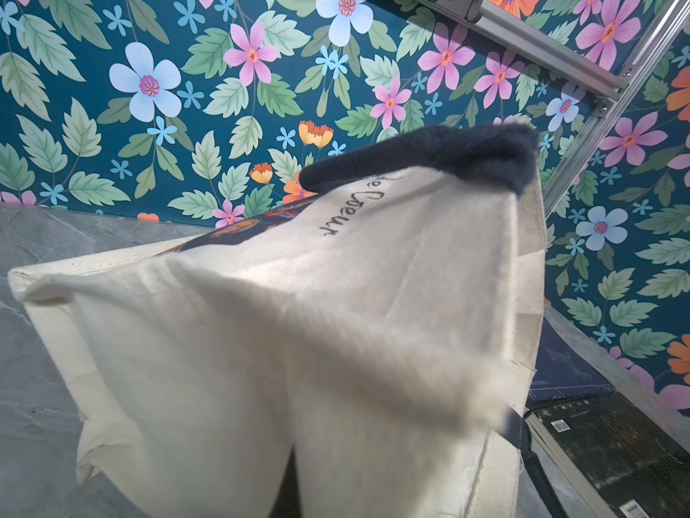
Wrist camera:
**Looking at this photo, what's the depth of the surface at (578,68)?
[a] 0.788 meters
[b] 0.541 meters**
[b]

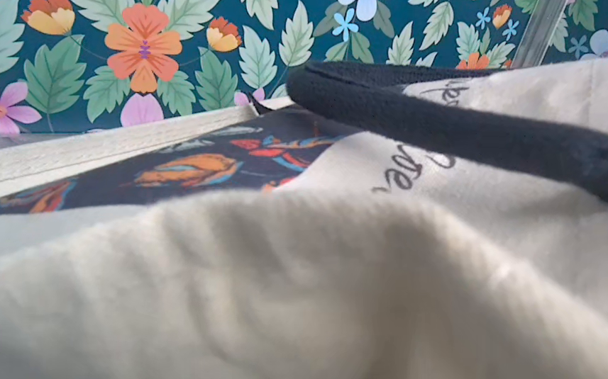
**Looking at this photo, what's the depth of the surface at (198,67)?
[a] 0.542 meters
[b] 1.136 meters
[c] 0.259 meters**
[a]

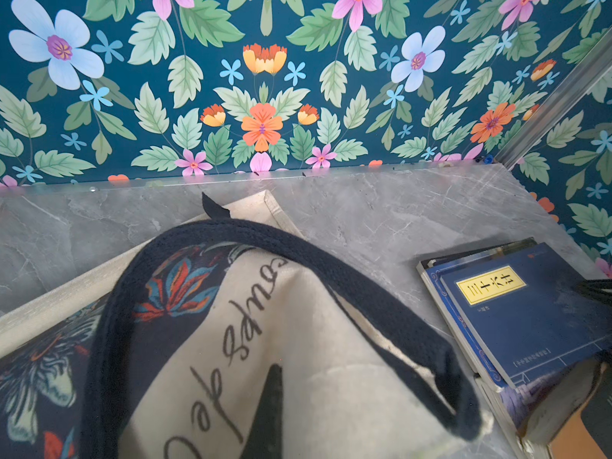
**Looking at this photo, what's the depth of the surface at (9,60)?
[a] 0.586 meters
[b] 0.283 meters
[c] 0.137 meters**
[b]

